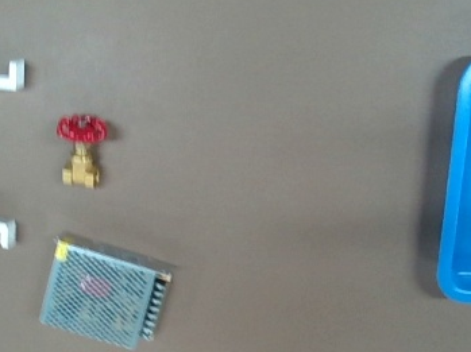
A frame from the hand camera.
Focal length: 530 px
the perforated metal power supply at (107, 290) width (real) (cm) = 12.6
